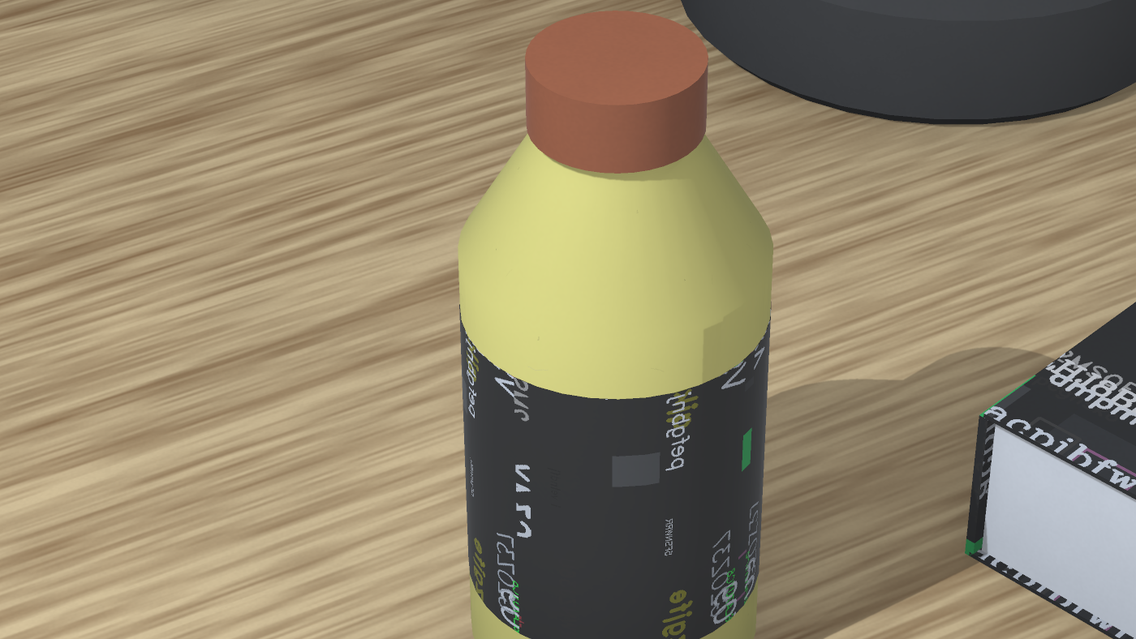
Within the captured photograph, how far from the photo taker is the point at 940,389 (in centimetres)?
58.3

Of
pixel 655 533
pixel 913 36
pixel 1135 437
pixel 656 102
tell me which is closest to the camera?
pixel 656 102

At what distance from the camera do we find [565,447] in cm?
47.0

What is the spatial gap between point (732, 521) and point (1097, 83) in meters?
0.221

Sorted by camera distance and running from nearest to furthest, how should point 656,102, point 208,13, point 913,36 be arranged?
point 656,102
point 913,36
point 208,13

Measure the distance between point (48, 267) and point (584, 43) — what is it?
0.205 m

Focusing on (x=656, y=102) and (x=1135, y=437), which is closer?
(x=656, y=102)

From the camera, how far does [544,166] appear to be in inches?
17.99

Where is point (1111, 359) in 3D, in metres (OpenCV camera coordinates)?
(0.104, 0.008, 0.533)

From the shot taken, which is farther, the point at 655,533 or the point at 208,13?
the point at 208,13

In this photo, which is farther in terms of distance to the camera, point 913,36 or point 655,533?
point 913,36

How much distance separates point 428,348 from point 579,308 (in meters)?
0.145

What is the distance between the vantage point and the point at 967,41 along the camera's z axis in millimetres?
649

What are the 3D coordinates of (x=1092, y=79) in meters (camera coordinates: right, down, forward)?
(0.125, -0.058, 0.664)

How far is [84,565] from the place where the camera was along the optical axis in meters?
0.540

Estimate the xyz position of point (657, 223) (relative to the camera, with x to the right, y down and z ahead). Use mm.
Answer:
(15, -16, 454)

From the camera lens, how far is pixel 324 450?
1.865 feet

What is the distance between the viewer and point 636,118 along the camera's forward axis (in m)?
0.444

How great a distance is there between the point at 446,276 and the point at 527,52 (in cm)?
16.7

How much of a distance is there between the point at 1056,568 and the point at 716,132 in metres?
0.175

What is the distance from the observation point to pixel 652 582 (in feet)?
1.598

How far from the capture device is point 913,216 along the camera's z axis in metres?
0.636

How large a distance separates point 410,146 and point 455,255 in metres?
0.047
